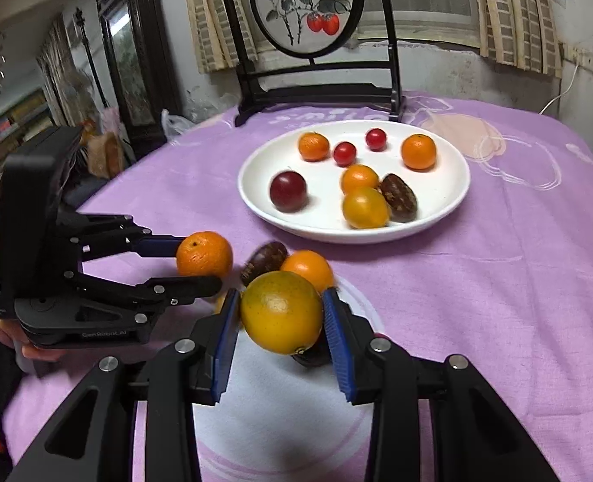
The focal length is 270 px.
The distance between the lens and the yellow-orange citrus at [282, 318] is 4.2 in.
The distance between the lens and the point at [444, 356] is 5.5 in.
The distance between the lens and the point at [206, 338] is 3.3 in.
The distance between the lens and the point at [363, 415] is 5.0 in.
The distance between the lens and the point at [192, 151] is 17.9 in.
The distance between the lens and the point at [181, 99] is 56.0 in.
